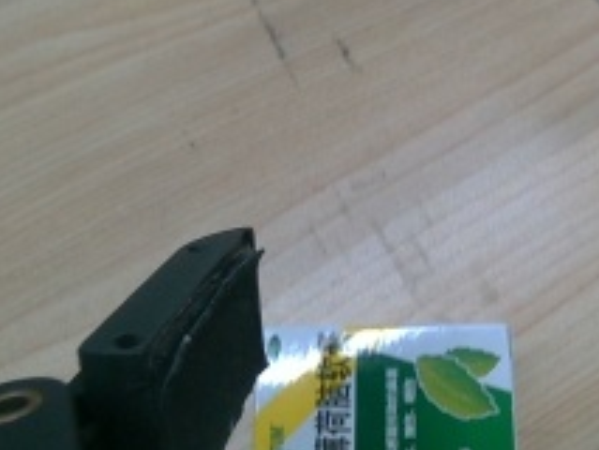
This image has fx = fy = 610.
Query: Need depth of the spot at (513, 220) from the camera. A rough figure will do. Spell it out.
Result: one hundred eighty-eight millimetres
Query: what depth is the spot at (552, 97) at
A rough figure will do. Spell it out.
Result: one hundred ninety-eight millimetres
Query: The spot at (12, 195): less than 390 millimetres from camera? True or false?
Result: true
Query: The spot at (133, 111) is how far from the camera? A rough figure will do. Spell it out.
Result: two hundred twenty-five millimetres
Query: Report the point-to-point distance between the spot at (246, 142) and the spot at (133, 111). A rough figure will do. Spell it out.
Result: forty-two millimetres
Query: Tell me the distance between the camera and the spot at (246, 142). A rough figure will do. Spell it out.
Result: two hundred thirteen millimetres
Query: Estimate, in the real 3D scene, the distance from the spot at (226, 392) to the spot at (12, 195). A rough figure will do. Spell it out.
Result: one hundred sixty-three millimetres
